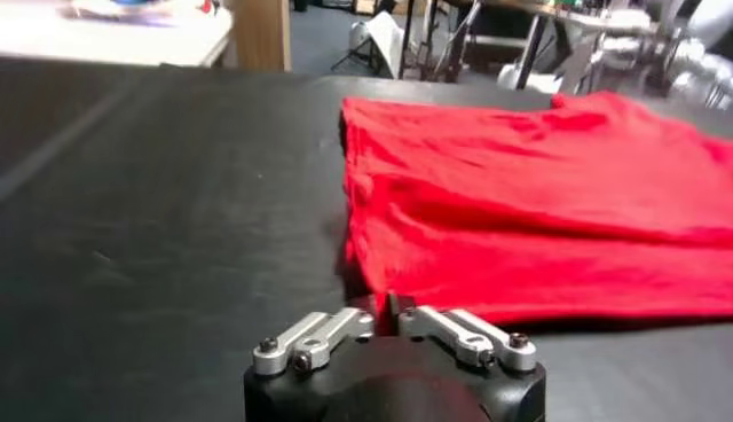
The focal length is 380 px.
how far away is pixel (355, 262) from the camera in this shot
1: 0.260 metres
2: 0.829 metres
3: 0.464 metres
1
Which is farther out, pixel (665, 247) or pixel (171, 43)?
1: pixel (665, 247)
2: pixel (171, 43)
2
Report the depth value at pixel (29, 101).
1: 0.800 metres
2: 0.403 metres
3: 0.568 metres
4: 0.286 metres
2
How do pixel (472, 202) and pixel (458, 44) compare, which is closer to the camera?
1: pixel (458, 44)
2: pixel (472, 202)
2
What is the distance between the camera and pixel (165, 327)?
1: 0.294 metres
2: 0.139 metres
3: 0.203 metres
3
